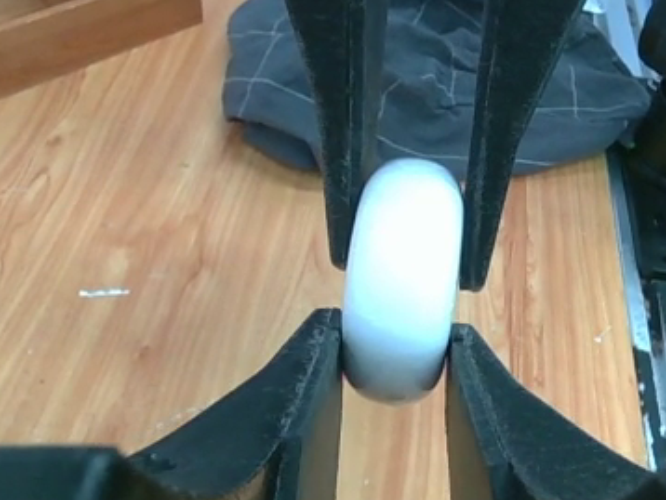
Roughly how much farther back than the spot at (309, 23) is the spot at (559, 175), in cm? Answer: approx. 36.0cm
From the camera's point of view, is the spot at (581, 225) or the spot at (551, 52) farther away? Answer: the spot at (581, 225)
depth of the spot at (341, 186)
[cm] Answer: approx. 14.0cm
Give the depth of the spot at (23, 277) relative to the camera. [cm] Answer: approx. 41.6cm
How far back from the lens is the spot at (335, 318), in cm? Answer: approx. 14.2cm
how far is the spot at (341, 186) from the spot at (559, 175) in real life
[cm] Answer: approx. 37.6cm
